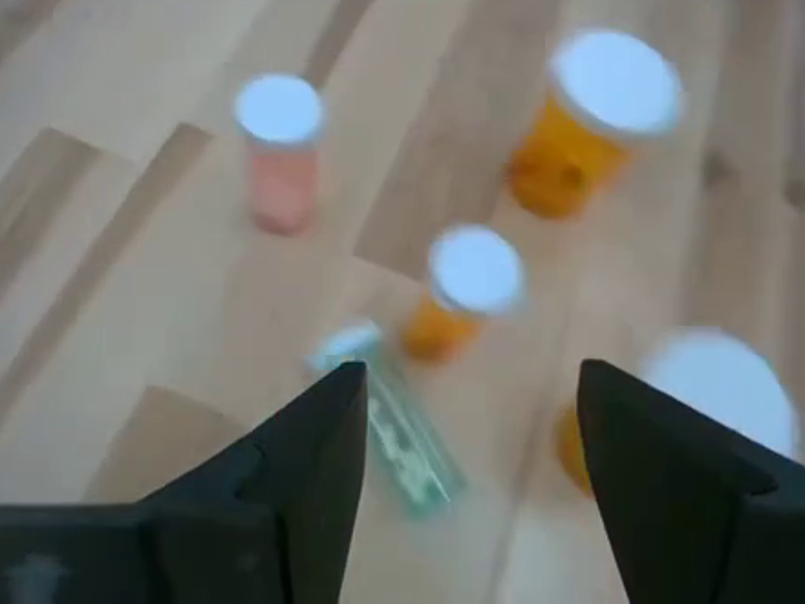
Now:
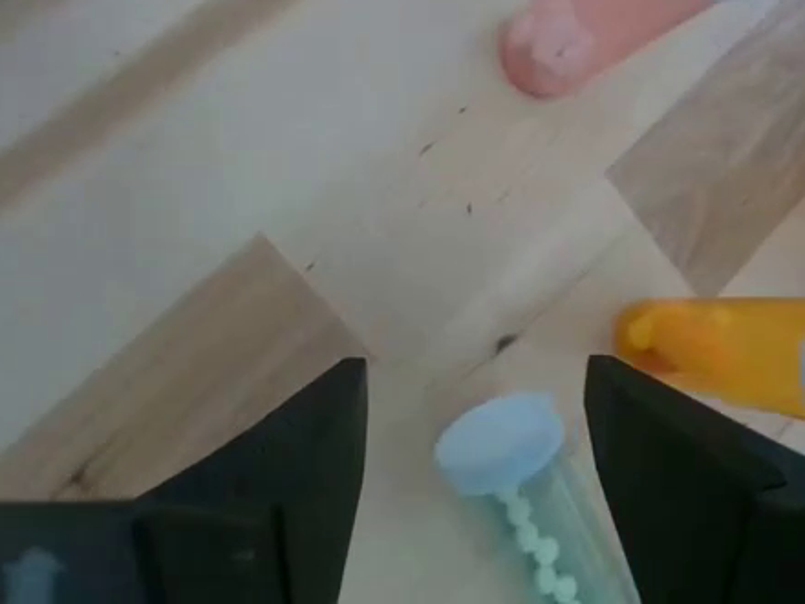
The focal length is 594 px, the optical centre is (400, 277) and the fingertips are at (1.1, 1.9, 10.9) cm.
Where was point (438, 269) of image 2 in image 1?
[270, 353]
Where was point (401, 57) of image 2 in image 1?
[198, 248]
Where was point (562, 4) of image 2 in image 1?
[272, 181]
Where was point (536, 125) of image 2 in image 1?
[297, 246]
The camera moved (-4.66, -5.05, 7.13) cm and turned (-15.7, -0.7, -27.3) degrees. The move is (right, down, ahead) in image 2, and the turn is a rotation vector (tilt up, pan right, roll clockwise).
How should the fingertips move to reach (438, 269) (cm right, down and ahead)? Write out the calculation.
In image 1: (270, 353)
Lens distortion: small
Without the rotation = (270, 353) rotated by (15.7, 0.7, 27.3) degrees = (293, 128)
Disparity in x = 293 - 438 = -145 px
Pixels from centre = 293 - 400 = -107 px
Depth = (focal length × move right - pixels from centre × move ahead) / disparity = (594 × (-4.66) - (-107) × 7.13) / (-145) = (-2768.04 - (-762.91)) / (-145) = -2005.13 / (-145) = 13.8 cm
Right of the camera = (x - centre x) × depth / focal length = (438 - 400) × 13.8 / 594 = 0.9 cm
Down from the camera = (y - centre y) × depth / focal length = (269 - 277) × 13.8 / 594 = -0.2 cm
Offset = (right, down, depth) - fingertips = (0.9, -0.2, 13.8) - (1.1, 1.9, 10.9) = (-0.2, -2.1, 2.9) cm
Between the fingers? no
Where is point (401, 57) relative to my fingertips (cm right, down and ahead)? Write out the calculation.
In image 1: (198, 248)
Lens distortion: small
Without the rotation = (198, 248) rotated by (15.7, 0.7, 27.3) degrees = (269, -12)
Disparity in x = 269 - 401 = -132 px
Pixels from centre = 269 - 400 = -131 px
Depth = (focal length × move right - pixels from centre × move ahead) / disparity = (594 × (-4.66) - (-131) × 7.13) / (-132) = (-2768.04 - (-934.03)) / (-132) = -1834.01 / (-132) = 13.9 cm
Right of the camera = (x - centre x) × depth / focal length = (401 - 400) × 13.9 / 594 = 0.0 cm
Down from the camera = (y - centre y) × depth / focal length = (57 - 277) × 13.9 / 594 = -5.1 cm
Offset = (right, down, depth) - fingertips = (0.0, -5.1, 13.9) - (1.1, 1.9, 10.9) = (-1.1, -7.0, 3.0) cm
Between the fingers? no
